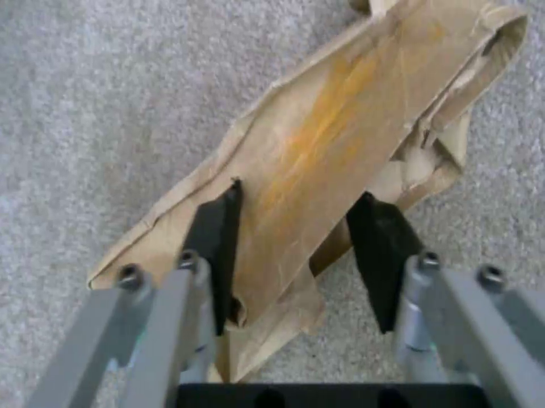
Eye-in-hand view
### Is the distance from the camera to point (495, 253) greater than the distance to point (125, 41)?
no

### When you look at this picture and think about how far things are from the camera, which would you say is nearer, point (326, 124) or point (219, 69)?
point (326, 124)

### Depth reading at point (336, 22)? (in centimeters) Round it.
14 centimeters

